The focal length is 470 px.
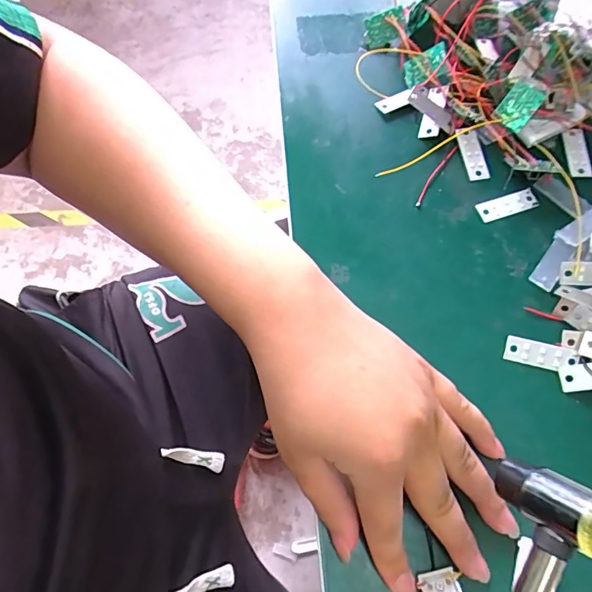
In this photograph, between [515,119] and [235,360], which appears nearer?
[515,119]

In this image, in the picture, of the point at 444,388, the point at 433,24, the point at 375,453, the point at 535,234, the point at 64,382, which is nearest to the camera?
the point at 375,453

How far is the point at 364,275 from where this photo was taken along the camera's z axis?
13.23 inches

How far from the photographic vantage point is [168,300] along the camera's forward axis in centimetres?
47.5

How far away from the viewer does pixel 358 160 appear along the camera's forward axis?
36.9cm

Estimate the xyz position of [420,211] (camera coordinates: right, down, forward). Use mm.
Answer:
(94, -64, 353)

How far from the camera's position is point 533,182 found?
0.36m

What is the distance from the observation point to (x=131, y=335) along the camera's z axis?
450 mm

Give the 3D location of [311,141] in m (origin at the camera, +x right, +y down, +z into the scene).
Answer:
(0.013, -0.127, 0.383)

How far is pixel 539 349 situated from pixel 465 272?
7.1 centimetres

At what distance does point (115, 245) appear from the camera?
1199mm

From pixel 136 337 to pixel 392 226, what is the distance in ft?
0.87

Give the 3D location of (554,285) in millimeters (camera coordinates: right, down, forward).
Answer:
(182, -8, 328)

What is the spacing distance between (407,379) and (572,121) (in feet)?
0.91

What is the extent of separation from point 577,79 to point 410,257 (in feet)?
0.72

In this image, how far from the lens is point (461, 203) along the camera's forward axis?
357mm

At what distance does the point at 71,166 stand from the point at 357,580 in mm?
306

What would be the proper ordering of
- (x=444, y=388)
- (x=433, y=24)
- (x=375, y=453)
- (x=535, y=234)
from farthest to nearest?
(x=433, y=24) → (x=535, y=234) → (x=444, y=388) → (x=375, y=453)

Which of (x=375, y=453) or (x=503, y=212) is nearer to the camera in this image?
(x=375, y=453)

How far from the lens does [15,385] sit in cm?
27.6

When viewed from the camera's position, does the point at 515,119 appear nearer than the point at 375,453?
No

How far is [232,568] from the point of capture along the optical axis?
41.2 cm

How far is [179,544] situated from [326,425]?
240mm
